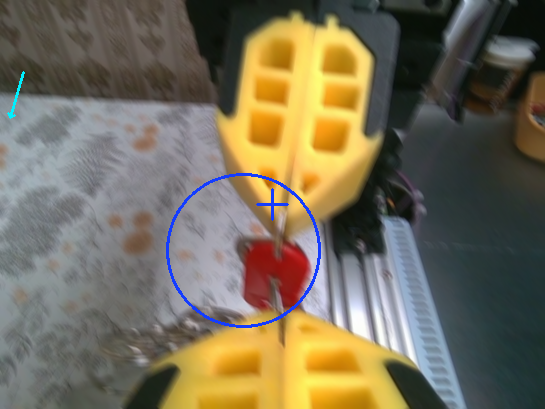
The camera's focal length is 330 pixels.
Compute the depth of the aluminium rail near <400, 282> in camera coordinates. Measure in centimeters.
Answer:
~43.1 cm
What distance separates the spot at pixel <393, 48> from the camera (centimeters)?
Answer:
~9.9 cm
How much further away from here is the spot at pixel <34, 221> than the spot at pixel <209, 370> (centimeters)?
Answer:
~39.6 cm
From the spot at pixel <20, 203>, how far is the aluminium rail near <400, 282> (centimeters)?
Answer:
~55.3 cm
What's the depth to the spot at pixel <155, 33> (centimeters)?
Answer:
~63.8 cm
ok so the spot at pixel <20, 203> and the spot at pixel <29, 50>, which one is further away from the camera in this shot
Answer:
the spot at pixel <29, 50>
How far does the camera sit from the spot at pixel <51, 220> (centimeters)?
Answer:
~46.7 cm
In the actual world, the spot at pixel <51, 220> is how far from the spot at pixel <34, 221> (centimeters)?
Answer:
~2.3 cm
